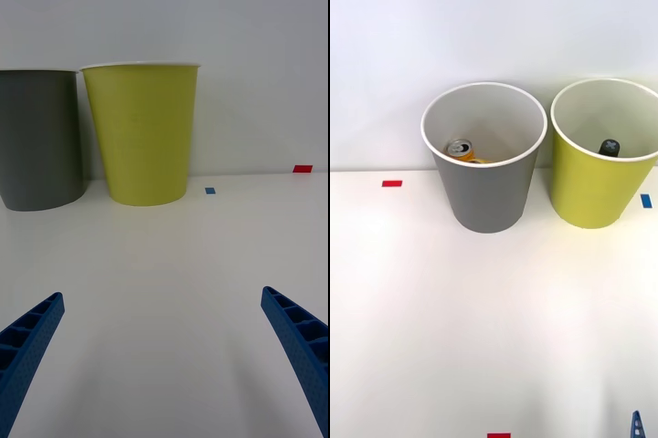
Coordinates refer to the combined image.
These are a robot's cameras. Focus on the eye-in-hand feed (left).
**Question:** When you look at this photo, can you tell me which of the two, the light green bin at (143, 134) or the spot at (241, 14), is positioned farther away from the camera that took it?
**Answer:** the spot at (241, 14)

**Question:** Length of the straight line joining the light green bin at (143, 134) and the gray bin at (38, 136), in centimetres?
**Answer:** 17 centimetres

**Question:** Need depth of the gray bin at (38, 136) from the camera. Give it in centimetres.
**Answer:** 44 centimetres

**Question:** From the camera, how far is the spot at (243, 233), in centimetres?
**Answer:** 40 centimetres

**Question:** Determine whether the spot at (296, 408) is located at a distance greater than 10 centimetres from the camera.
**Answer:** yes

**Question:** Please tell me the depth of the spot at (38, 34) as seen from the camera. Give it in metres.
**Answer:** 0.52 metres

